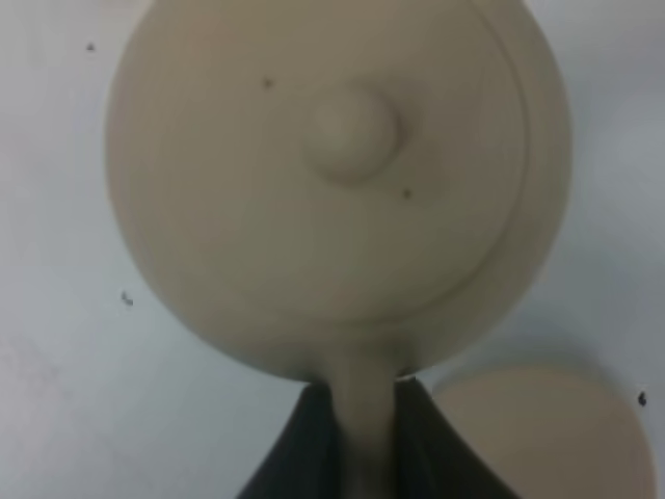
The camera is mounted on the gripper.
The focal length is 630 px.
**Question:** Need the farther of pixel (409, 394) and pixel (105, 419) from the camera.
**Answer:** Pixel (105, 419)

**Question:** I want to know how far pixel (618, 211) is from the camera.
**Answer:** About 26.9cm

**Question:** What is the distance between pixel (618, 211) and pixel (31, 292), measured point to point?
**Answer:** About 24.4cm

**Question:** In this photo, does pixel (585, 313) lie less than 53cm from the point the shot was taken from?
**Answer:** Yes

**Question:** Need depth of pixel (589, 297) from the camera.
**Answer:** About 26.9cm

**Question:** What distance is pixel (196, 385) from the camera at?
**Answer:** About 26.2cm

**Question:** Distance from camera to pixel (31, 292): does it exceed 34cm?
**Answer:** No

